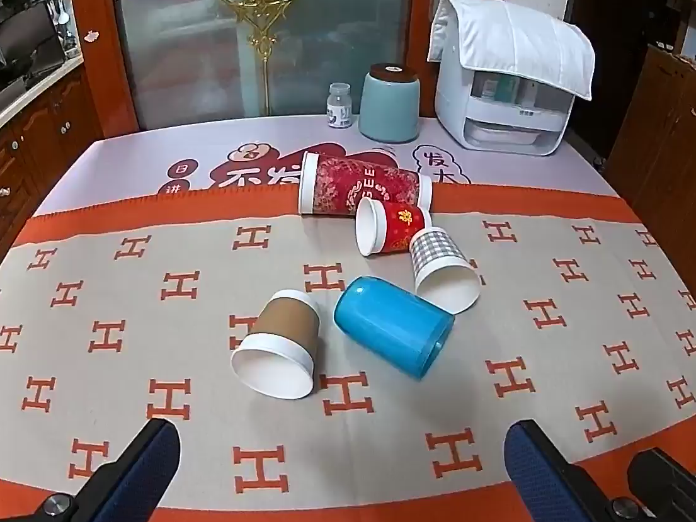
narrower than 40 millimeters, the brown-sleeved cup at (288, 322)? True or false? false
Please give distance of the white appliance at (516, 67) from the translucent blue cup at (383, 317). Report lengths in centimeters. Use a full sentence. Between the white appliance at (516, 67) and the translucent blue cup at (383, 317), the distance is 53 centimeters.
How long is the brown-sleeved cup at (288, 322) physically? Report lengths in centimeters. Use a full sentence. End to end, the brown-sleeved cup at (288, 322) spans about 10 centimeters.
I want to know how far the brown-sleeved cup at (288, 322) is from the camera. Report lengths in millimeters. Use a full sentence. The brown-sleeved cup at (288, 322) lies at roughly 347 millimeters from the camera.
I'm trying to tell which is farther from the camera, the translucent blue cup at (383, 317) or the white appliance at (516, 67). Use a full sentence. In terms of distance to the camera, between the translucent blue cup at (383, 317) and the white appliance at (516, 67) the larger belongs to the white appliance.
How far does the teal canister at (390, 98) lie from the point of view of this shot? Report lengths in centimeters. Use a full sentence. The distance from the camera to the teal canister at (390, 98) is 62 centimeters.
